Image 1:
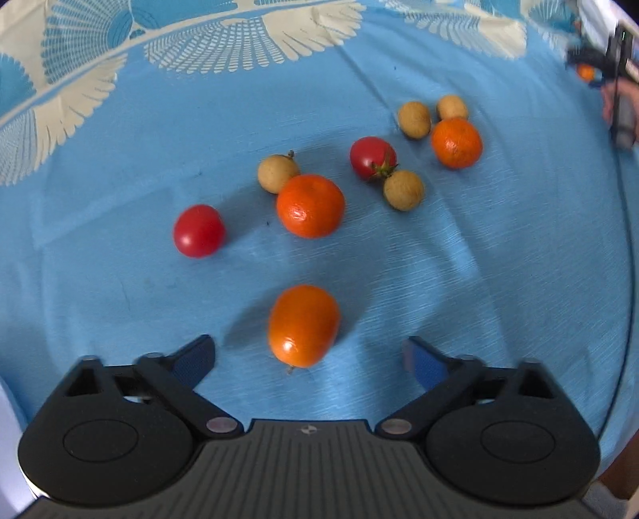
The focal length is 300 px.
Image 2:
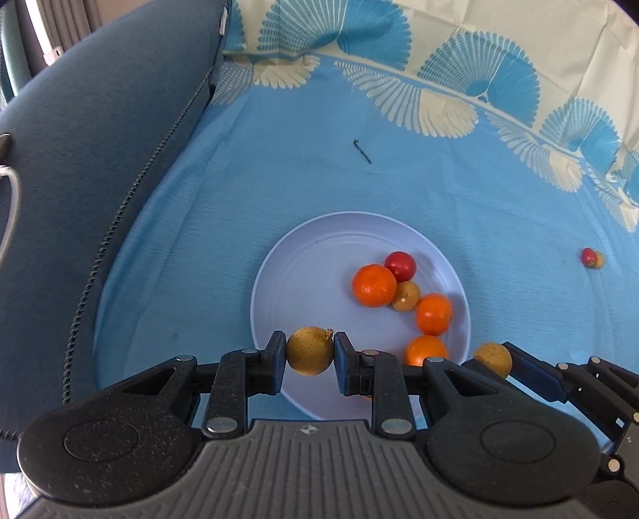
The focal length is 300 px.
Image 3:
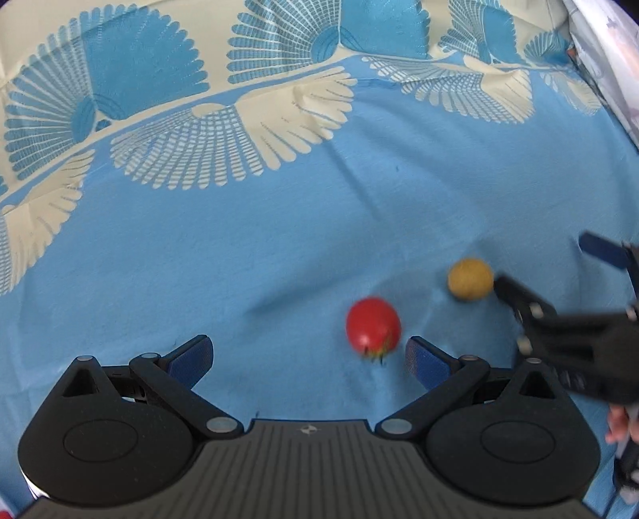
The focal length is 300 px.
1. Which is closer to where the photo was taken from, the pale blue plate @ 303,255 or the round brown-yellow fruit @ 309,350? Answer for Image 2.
the round brown-yellow fruit
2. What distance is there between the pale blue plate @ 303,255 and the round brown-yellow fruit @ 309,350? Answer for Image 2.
150 mm
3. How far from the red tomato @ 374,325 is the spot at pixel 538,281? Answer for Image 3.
130 mm
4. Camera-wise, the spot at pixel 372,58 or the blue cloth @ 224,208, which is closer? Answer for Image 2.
the blue cloth @ 224,208
